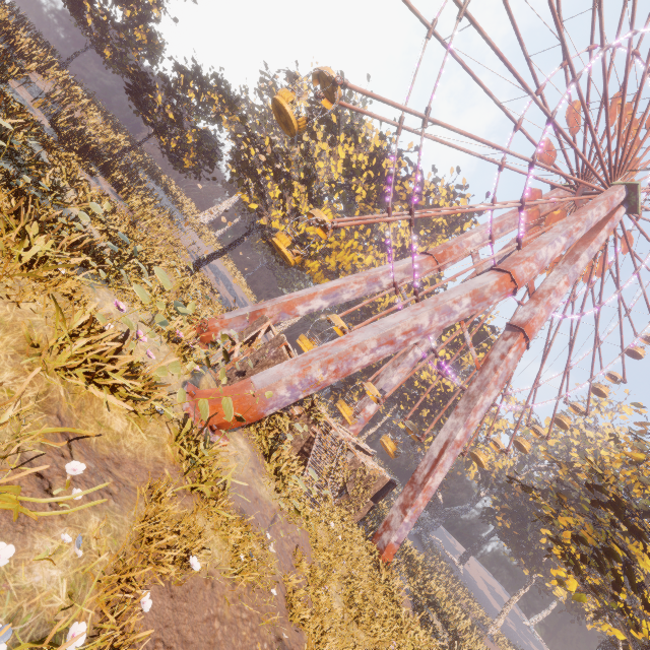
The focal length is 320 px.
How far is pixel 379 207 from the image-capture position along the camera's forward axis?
28172 millimetres

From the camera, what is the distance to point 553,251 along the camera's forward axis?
18.2 meters

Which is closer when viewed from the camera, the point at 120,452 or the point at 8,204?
the point at 120,452

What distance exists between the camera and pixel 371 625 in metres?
11.8

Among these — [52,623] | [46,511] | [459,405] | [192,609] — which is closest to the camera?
[52,623]

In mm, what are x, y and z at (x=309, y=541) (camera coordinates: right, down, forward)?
(-605, 8329, 12484)

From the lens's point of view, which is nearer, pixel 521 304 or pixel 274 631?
pixel 274 631

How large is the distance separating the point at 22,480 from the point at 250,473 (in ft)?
28.9

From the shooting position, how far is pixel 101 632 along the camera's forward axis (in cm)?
386

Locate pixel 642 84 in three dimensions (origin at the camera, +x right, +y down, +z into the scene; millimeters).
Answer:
(19165, -14504, 19625)

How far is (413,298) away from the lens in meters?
18.1

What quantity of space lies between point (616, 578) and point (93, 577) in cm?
1537

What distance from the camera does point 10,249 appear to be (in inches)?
265

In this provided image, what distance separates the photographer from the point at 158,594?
501cm

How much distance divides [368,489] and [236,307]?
25.1m

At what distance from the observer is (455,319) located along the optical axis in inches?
629

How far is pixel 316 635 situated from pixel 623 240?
31.5m

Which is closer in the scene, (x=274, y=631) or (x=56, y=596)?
(x=56, y=596)

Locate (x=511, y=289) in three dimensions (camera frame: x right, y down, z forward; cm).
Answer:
(992, -186, 1730)

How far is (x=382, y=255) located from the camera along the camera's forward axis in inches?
1854

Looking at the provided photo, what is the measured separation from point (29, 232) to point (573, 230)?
24.1 meters

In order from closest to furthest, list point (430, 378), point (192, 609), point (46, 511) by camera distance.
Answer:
point (46, 511) < point (192, 609) < point (430, 378)

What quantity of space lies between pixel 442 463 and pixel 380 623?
8426 millimetres
